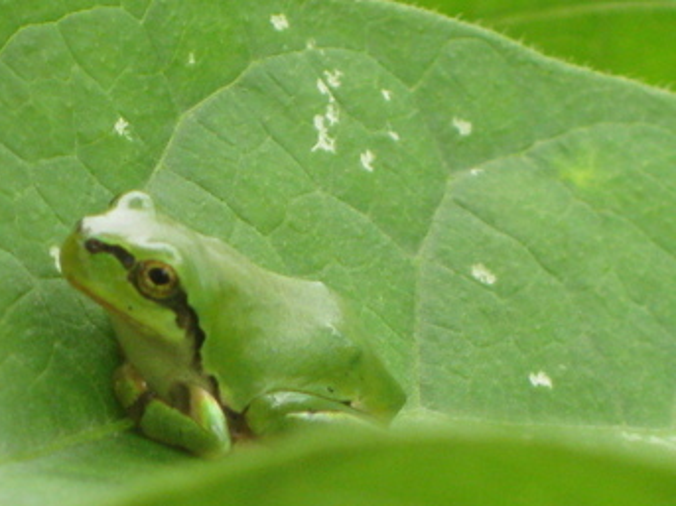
How far does the point at (450, 168) sit from the frog seen at (221, 337)? Answer in centimetres. Number only.
2.3

Measure the straight-line distance from the point at (495, 154) to the point at (627, 264). Answer in centimetres. Number only.
1.4

Please verify whether the lens is less than 8 centimeters from the point at (627, 264). (Y/N)
N

Where along the depth axis is the frog seen at (221, 337), counting from the camera? Answer in centimetres. Number only.
15.1

